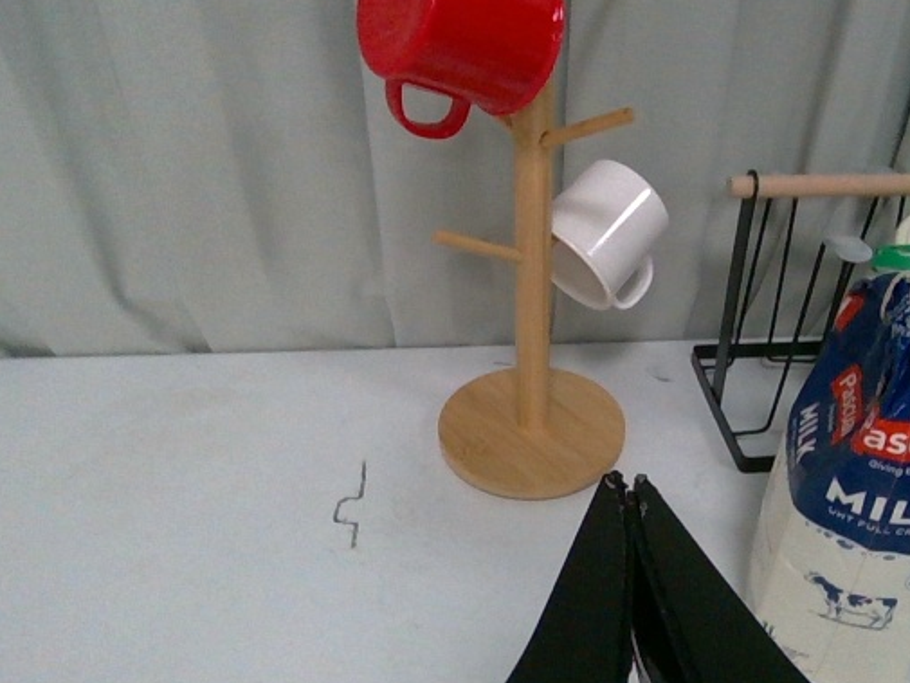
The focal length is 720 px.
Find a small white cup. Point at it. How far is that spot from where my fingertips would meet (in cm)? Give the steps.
Where the fingertips would meet: at (610, 479), depth ~ 10.2 cm
Small white cup: at (611, 217), depth ~ 42.5 cm
Forward = object depth - fingertip depth = 42.5 - 10.2 = 32.3 cm
Right of the fingertips ~ 2.9 cm
Down from the fingertips ~ -8.7 cm
Total distance = sqrt(forward**2 + right**2 + down**2) = sqrt(32.3**2 + 2.9**2 + (-8.7)**2) = 33.6 cm
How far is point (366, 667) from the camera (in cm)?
34.9
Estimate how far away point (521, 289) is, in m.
0.420
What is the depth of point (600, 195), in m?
0.429
